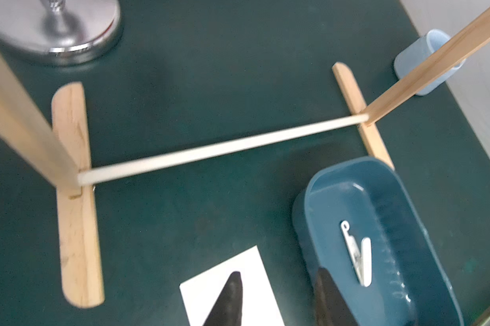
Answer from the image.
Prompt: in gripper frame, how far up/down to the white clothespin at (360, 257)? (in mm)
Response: down 216

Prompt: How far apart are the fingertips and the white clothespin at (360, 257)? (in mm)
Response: 312

